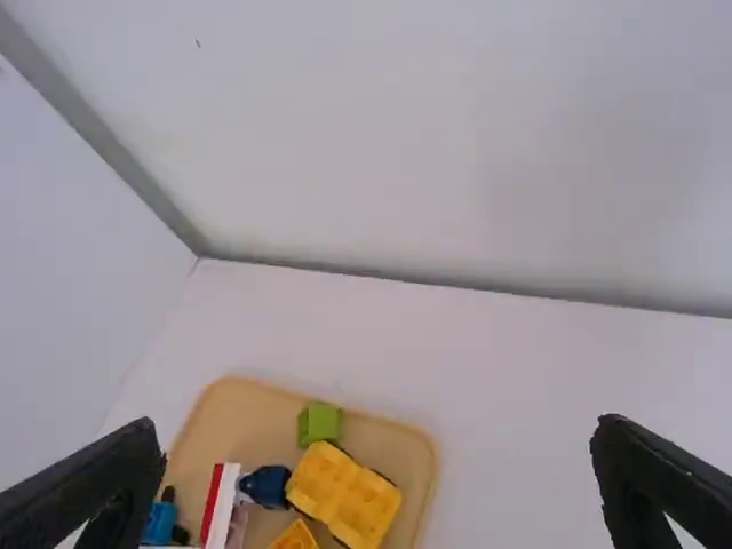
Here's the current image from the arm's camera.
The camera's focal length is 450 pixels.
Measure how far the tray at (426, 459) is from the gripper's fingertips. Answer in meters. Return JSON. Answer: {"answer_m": 0.322}
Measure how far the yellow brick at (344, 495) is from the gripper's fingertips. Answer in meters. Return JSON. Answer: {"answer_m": 0.312}
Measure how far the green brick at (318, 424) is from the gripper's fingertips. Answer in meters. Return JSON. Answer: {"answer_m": 0.341}
